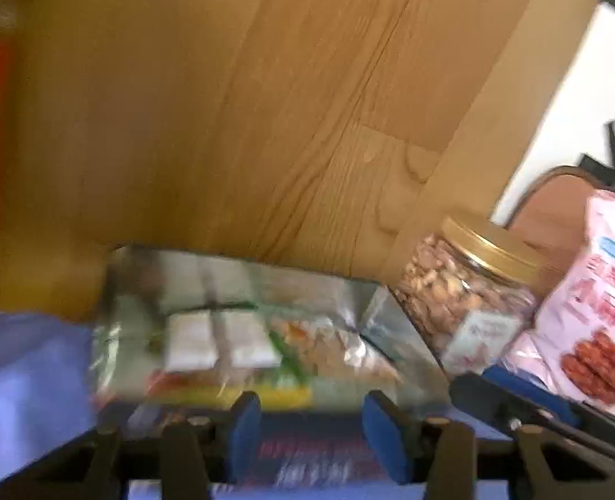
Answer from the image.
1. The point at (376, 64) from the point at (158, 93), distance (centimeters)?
~14.6 cm
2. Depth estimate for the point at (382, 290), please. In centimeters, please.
32.1 cm.
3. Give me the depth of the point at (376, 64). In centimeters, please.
The camera is 27.1 cm from the point at (376, 64).
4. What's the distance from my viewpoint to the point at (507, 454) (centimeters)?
8.2 cm from the camera.
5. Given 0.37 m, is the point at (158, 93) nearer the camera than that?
Yes.
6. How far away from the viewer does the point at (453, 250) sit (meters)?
It's about 0.312 m away.
